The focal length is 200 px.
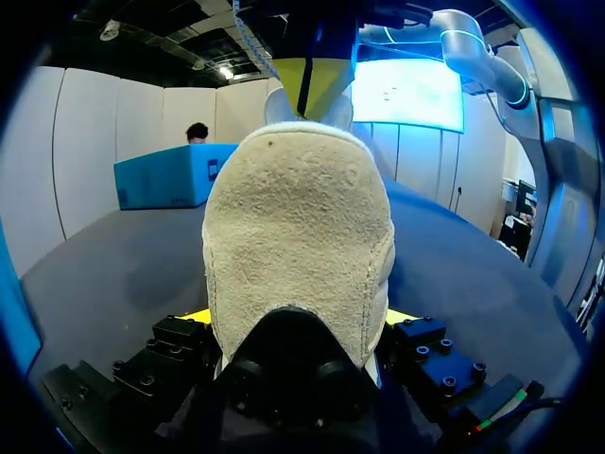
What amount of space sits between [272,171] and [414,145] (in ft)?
7.617

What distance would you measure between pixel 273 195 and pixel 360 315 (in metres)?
0.052

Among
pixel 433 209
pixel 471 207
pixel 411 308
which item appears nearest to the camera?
pixel 411 308

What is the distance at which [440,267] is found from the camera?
197 mm

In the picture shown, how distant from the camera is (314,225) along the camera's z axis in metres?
0.064

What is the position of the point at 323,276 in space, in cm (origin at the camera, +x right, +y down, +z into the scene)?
(0.8, 1.5, 6.4)

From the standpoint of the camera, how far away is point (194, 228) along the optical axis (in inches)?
11.58

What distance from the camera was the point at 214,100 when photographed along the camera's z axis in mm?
2220

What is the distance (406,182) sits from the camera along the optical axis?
197.2cm

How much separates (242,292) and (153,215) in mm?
431

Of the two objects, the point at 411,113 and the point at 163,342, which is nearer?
the point at 163,342

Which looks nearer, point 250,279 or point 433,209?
point 250,279

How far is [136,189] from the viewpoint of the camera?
0.380 metres

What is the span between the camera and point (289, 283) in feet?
0.210

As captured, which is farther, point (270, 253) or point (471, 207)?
point (471, 207)

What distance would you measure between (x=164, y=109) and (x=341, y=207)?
2.799 m

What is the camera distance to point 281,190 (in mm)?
63

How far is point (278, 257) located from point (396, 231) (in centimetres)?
28.4

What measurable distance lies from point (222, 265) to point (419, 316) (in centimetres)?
15.3

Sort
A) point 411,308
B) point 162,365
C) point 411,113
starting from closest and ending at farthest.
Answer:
point 162,365 → point 411,308 → point 411,113

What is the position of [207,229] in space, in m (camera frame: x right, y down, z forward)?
(-0.035, -0.001, 0.069)

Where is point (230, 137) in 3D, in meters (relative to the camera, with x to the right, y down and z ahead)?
(-0.970, -1.295, 2.418)

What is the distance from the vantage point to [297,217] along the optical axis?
2.52 inches
